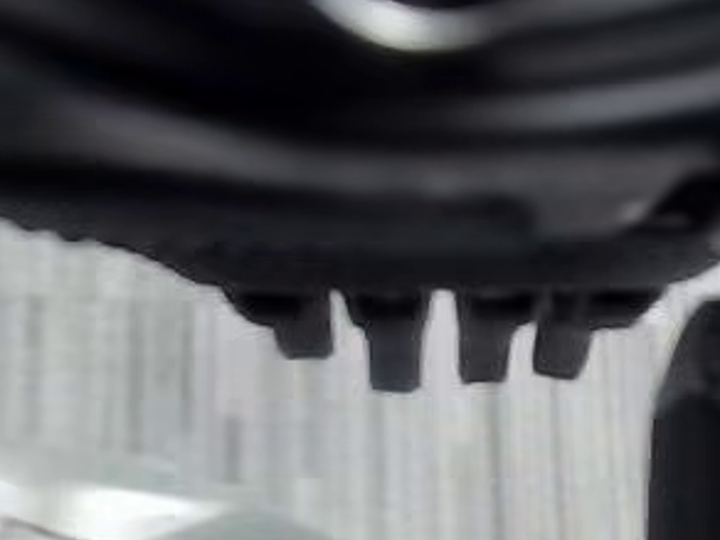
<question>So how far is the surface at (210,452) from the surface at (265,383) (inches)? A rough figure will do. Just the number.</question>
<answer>3</answer>
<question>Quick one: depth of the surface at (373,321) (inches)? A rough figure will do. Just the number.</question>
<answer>5</answer>
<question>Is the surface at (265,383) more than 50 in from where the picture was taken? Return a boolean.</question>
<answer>false</answer>
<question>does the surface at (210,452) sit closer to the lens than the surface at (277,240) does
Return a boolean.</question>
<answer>false</answer>
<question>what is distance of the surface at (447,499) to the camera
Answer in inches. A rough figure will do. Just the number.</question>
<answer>26</answer>
